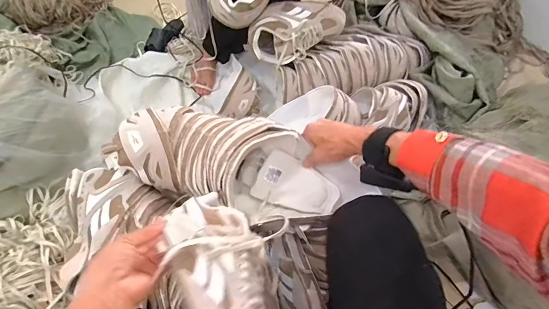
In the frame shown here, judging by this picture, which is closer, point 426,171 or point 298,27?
point 426,171

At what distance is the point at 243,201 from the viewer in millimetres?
535

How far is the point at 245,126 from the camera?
534 mm

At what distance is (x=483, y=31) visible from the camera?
111.8 cm

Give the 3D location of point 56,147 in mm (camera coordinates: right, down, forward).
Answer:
(-609, -19, 915)

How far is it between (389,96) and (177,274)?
0.740 m

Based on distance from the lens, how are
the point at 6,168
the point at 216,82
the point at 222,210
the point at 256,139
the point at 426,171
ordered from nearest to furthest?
the point at 426,171, the point at 222,210, the point at 256,139, the point at 6,168, the point at 216,82

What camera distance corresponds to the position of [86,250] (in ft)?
1.707

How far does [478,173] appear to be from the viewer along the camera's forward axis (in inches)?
12.26

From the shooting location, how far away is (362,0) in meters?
1.112

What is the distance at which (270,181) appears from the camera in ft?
1.764

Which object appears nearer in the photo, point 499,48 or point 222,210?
point 222,210

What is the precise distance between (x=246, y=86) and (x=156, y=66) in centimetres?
37.8

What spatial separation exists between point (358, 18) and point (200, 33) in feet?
1.829

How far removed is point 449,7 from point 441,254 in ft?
2.514

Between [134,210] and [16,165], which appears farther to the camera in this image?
[16,165]

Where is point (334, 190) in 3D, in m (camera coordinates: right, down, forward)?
(0.094, 0.057, 0.534)

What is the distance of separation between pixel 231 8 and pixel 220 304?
74.0 centimetres

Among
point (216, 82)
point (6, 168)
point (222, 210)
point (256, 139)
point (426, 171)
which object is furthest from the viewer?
point (216, 82)

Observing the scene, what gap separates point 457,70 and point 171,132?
0.807m

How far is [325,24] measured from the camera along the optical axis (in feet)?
3.197

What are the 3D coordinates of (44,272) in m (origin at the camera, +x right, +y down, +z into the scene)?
(-0.502, 0.258, 0.701)

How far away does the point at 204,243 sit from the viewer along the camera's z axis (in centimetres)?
36.6
